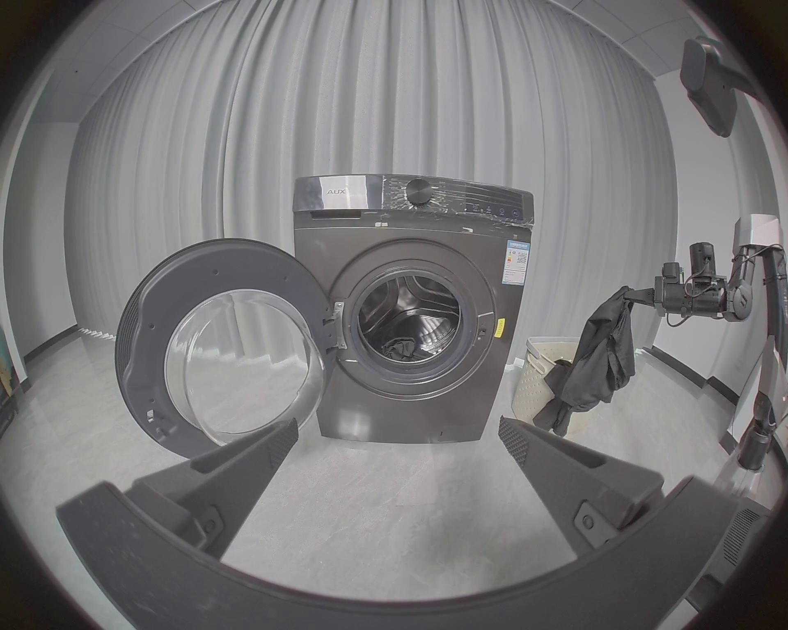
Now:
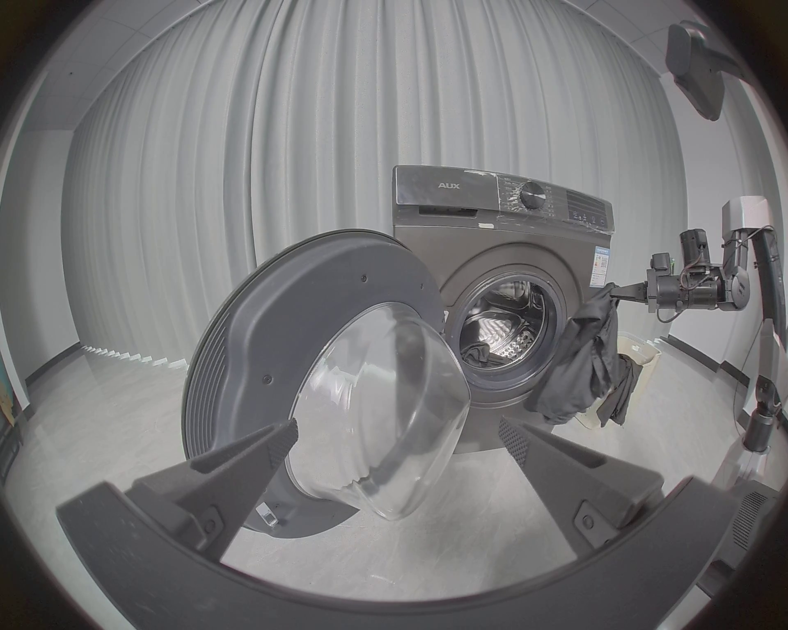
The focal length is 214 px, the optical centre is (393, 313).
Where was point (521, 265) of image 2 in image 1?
[414, 261]
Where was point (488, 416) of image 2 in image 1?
[400, 408]
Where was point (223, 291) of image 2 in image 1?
hidden
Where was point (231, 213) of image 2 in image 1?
[207, 214]
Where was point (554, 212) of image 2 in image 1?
[446, 206]
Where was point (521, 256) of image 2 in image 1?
[413, 251]
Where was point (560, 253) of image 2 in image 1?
[458, 248]
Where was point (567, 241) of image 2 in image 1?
[467, 235]
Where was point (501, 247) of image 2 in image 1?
[390, 244]
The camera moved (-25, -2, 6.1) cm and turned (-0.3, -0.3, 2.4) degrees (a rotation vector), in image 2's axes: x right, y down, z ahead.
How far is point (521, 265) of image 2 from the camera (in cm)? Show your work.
Same point in image 1: (414, 261)
Lens distortion: too large to triangulate
Depth by eye ≈ 44.8 cm
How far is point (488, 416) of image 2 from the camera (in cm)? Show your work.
Same point in image 1: (400, 408)
Lens distortion: too large to triangulate
Depth by eye ≈ 58.4 cm
